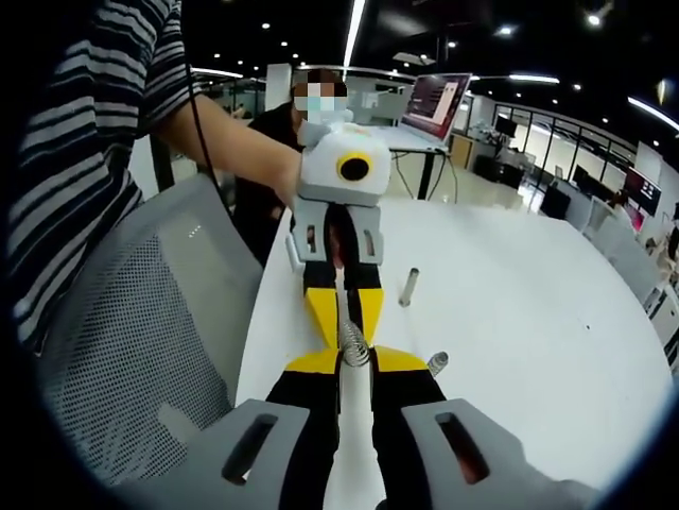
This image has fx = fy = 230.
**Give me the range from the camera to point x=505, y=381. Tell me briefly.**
Looking through the camera, point x=505, y=381 is about 189 millimeters away.

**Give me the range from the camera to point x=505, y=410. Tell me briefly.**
Looking through the camera, point x=505, y=410 is about 158 millimeters away.

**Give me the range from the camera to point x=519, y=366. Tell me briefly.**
Looking through the camera, point x=519, y=366 is about 203 millimeters away.

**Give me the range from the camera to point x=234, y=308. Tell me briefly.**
Looking through the camera, point x=234, y=308 is about 261 millimeters away.

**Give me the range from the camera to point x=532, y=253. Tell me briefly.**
Looking through the camera, point x=532, y=253 is about 429 millimeters away.

